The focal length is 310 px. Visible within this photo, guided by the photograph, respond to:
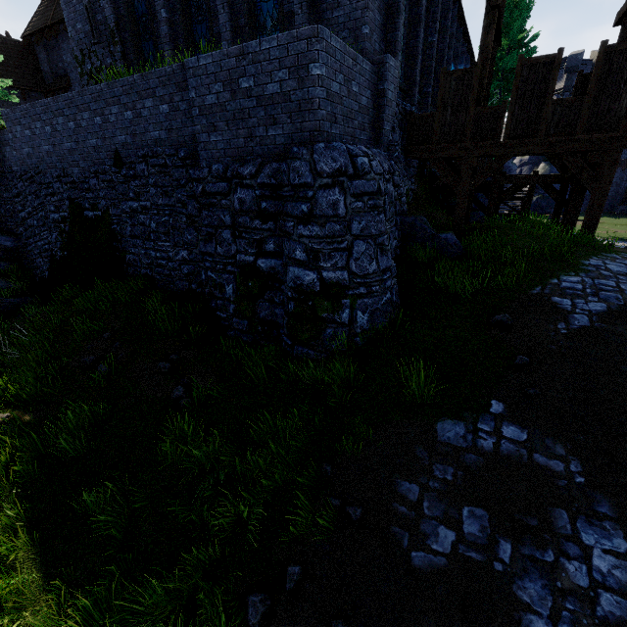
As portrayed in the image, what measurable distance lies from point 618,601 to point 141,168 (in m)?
12.3

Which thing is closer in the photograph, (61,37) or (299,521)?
(299,521)

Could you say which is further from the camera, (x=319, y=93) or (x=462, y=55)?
(x=462, y=55)

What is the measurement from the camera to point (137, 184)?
370 inches

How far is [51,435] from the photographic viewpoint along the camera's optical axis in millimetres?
5258

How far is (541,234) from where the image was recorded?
30.9 ft

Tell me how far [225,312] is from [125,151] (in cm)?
583

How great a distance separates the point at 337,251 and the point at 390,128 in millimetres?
5371

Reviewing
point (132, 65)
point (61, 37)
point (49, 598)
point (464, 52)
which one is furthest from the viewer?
point (464, 52)

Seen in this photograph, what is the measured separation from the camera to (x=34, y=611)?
3635 millimetres

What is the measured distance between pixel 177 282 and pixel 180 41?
9.89 m

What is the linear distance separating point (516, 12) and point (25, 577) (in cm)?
3824

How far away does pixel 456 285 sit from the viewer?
24.6ft

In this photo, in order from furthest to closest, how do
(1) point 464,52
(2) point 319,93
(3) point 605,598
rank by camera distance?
(1) point 464,52
(2) point 319,93
(3) point 605,598

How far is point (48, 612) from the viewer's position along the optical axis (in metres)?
3.70

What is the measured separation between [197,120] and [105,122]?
3898mm

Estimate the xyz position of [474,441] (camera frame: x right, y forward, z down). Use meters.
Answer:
(2.34, 4.56, 1.86)

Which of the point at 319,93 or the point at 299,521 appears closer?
the point at 299,521

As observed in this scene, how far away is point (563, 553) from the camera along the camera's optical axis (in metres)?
3.44

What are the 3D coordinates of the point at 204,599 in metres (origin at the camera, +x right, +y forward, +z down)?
(-1.30, 3.74, 3.41)

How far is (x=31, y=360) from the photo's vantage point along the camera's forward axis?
7391mm

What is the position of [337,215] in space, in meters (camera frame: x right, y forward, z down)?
(0.47, 6.18, -1.94)

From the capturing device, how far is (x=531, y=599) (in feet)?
10.6
